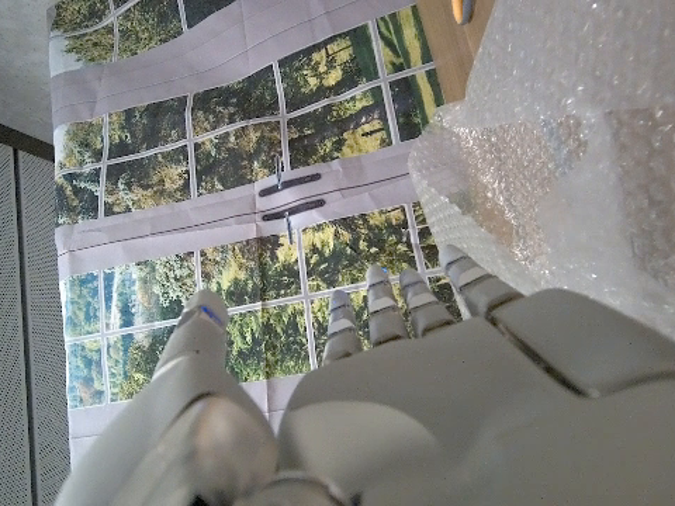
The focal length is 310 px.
In this image, the depth of the point at (135, 63) is roughly 713 mm.
By my estimate, the bubble wrap located at (615, 141) is 175 mm from the camera.
The distance between the lens and the point at (277, 398) is 514 mm.
The 3D distance between the point at (577, 75) and the bubble wrap located at (615, 141) comes to 39 mm.
The distance separating the point at (135, 63) and the point at (190, 270) is roughly 490 mm.
The point at (577, 75) is at a depth of 169 mm.
